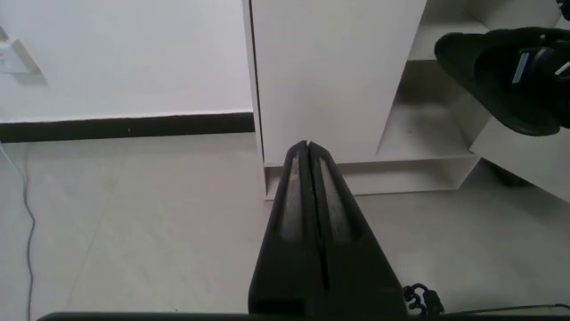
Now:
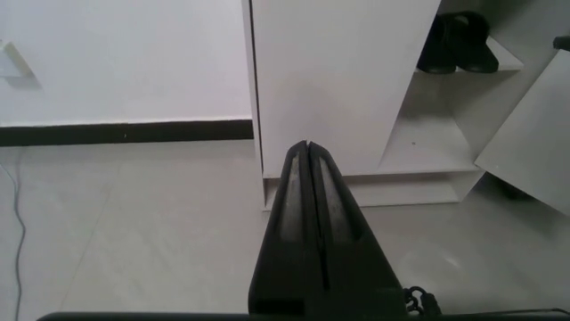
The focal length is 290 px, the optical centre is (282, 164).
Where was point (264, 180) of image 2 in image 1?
[266, 169]
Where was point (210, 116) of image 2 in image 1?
[211, 110]
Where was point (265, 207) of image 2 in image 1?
[267, 196]
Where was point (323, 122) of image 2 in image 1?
[321, 110]
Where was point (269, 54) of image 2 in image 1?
[268, 44]
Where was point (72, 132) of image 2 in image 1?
[77, 127]
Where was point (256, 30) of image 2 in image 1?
[254, 21]
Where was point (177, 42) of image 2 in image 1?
[179, 37]
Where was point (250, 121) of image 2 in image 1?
[251, 114]
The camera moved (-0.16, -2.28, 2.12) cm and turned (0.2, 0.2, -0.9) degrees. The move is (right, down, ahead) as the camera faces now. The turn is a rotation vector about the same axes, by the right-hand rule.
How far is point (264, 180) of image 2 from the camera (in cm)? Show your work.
Match in image 1: (266, 169)
Lens distortion: small
Without the rotation = (266, 169) rotated by (-0.2, -0.2, 0.9) degrees = (265, 170)
Shift in y = 170 - 180 = -10 px
Pixels from centre = 170 - 164 = 6 px
Depth = (focal length × move down - pixels from centre × move ahead) / shift = (290 × (-2.28) - 6 × 2.12) / (-10) = (-661.2 - 12.72) / (-10) = -673.92 / (-10) = 67.4 cm
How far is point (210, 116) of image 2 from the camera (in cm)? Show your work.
Match in image 1: (211, 110)
Lens distortion: small
Without the rotation = (211, 110) rotated by (-0.2, -0.2, 0.9) degrees = (211, 110)
Shift in y = 110 - 116 = -6 px, too small to triangulate
Depth ≈ 85.1 cm
